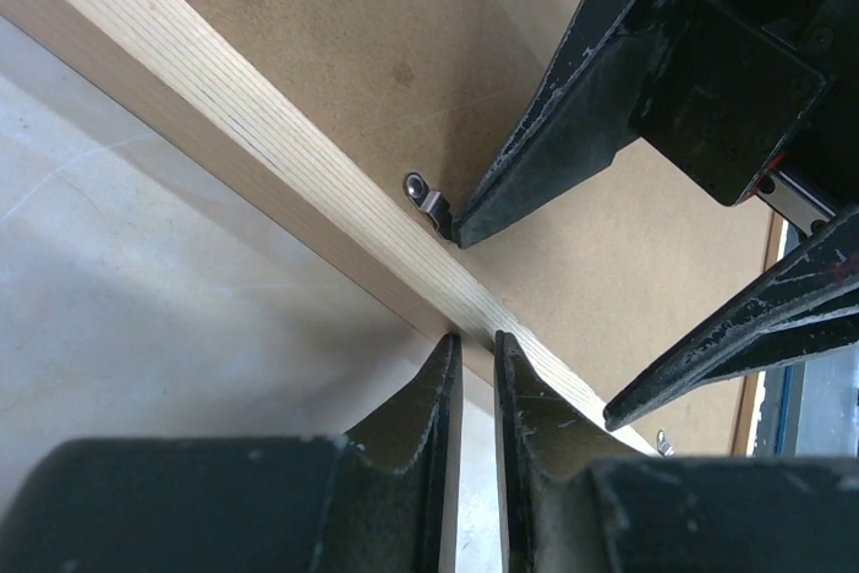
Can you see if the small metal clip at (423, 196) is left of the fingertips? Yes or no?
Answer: Yes.
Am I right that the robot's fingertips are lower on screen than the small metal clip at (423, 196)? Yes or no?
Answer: Yes.
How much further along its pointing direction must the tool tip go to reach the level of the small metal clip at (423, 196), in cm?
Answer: Approximately 2.7 centimetres.
